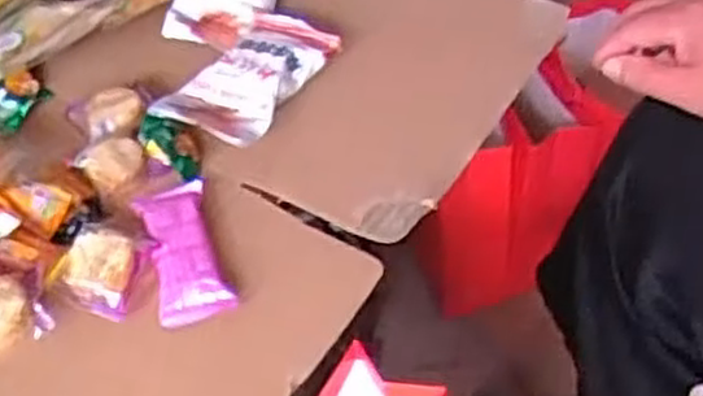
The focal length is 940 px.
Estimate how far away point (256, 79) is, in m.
0.658
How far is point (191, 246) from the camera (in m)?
0.574
